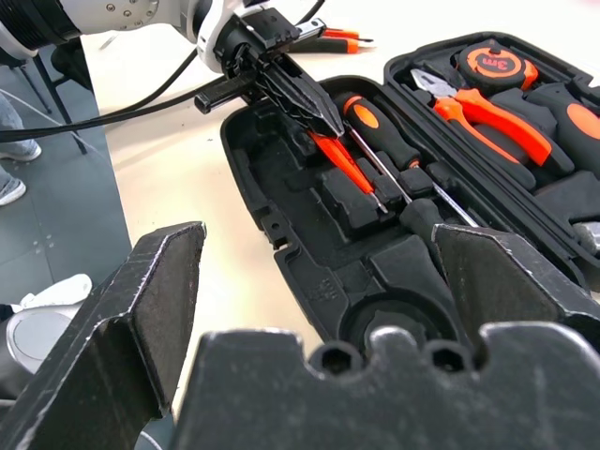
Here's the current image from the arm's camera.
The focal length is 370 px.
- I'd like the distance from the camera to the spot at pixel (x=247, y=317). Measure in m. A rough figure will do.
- 0.22 metres.
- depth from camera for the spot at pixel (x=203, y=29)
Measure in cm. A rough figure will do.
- 25 centimetres.
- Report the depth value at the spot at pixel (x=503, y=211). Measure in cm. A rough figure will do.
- 23 centimetres.
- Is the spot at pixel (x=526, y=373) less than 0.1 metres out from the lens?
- Yes.
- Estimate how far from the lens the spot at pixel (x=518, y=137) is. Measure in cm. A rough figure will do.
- 27 centimetres.
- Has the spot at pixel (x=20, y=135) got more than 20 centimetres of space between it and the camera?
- Yes.
